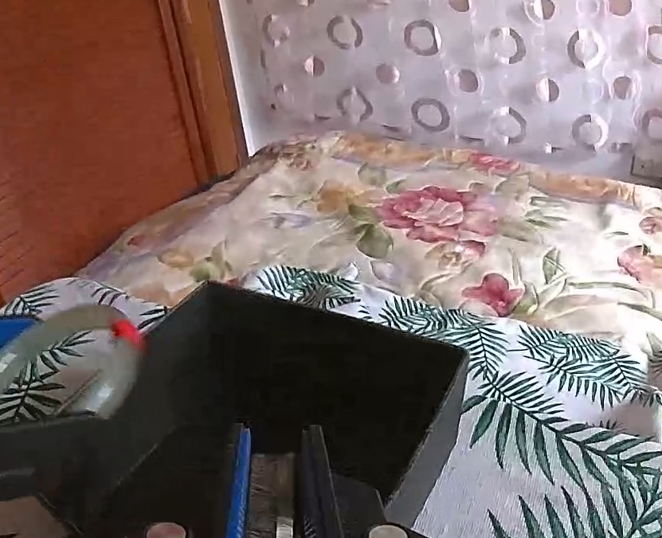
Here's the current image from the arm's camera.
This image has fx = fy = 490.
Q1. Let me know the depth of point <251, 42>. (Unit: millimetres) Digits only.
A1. 2066

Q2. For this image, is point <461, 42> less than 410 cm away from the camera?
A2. Yes

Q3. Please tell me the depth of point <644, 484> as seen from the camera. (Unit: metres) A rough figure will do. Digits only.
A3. 0.16

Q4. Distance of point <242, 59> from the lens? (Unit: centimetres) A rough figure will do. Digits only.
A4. 213

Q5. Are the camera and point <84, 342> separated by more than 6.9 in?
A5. Yes

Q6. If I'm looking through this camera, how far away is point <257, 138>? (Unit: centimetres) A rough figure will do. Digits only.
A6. 232

